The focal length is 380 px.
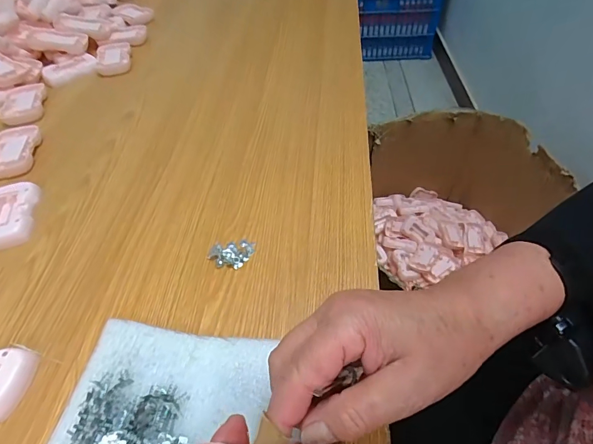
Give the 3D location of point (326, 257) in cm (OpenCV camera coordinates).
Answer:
(3.0, 3.4, 36.6)

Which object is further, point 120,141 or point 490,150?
point 490,150

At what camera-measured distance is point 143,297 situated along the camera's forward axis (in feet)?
1.152

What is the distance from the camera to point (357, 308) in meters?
0.205

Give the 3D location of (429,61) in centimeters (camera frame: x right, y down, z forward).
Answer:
(69.6, -83.5, 194.0)

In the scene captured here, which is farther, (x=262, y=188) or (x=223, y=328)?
(x=262, y=188)

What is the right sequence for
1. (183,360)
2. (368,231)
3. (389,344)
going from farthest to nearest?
(368,231), (183,360), (389,344)

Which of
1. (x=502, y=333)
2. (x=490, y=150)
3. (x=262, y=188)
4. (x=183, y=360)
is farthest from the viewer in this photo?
(x=490, y=150)

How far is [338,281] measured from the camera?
1.145ft

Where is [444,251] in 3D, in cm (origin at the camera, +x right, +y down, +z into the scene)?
(38.5, 7.7, 97.9)

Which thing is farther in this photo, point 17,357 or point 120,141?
point 120,141

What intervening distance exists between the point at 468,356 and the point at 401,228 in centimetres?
83.5

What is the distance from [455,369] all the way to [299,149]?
0.336m

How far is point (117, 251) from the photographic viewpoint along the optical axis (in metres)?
0.390

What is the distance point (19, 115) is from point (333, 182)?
469 mm

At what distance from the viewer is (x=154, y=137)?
512 millimetres

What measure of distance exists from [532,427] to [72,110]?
0.686 metres

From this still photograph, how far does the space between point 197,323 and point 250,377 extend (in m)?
0.071

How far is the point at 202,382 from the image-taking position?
0.946ft

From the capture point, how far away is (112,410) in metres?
0.271

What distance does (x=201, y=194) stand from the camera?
0.435m

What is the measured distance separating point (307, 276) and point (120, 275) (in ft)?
0.597

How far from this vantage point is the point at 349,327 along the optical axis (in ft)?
0.649
